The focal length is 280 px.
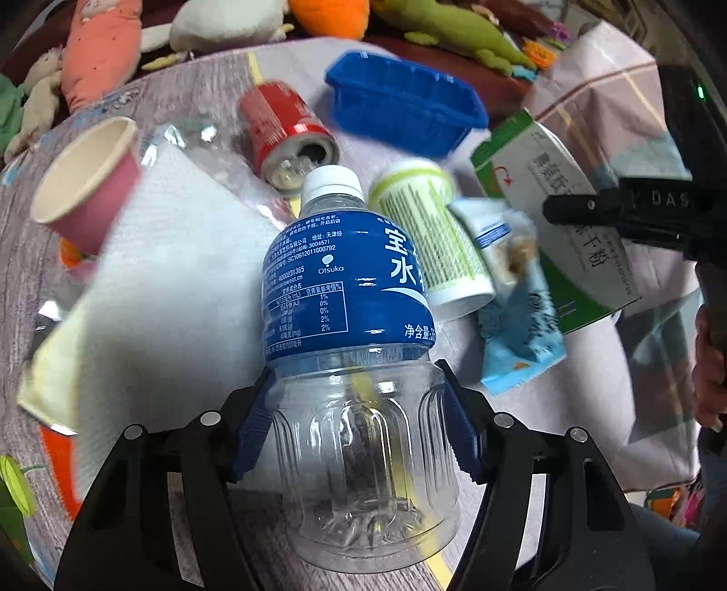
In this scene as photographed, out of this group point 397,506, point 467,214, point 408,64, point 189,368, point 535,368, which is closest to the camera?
point 397,506

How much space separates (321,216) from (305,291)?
27 mm

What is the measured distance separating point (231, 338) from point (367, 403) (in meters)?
0.066

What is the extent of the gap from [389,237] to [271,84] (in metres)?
0.171

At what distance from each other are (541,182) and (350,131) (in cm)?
16.5

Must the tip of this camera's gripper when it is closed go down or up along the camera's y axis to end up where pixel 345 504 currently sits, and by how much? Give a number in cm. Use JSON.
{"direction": "down", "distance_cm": 2.9}

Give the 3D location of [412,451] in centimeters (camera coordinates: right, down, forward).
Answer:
(1.7, 4.7, 7.4)

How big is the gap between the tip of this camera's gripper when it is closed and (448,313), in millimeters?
55

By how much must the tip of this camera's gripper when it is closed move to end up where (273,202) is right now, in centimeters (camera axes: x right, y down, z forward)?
(-4.4, -8.5, 1.0)

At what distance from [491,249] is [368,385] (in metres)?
0.094

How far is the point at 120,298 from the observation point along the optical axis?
0.211 feet

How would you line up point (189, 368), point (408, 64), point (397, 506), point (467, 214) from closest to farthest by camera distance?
point (397, 506) < point (189, 368) < point (467, 214) < point (408, 64)

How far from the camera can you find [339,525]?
6.5 centimetres

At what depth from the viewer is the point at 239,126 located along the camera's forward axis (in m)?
0.209

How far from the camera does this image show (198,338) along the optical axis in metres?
0.095

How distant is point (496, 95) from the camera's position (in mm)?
529

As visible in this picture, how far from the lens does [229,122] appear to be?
0.210 m

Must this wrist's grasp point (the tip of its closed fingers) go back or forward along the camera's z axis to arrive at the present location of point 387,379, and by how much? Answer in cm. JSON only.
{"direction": "back", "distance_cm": 4.8}

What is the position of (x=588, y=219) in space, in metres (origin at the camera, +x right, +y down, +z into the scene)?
(0.134, -0.043, 0.114)

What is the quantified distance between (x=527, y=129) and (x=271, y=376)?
22.5 centimetres

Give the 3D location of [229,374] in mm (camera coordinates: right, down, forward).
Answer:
(-54, 34, 107)

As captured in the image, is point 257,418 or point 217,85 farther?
point 217,85

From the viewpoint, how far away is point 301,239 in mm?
92

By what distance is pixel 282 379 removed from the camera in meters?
0.090

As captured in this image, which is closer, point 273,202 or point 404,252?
point 404,252

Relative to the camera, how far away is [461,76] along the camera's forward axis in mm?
523
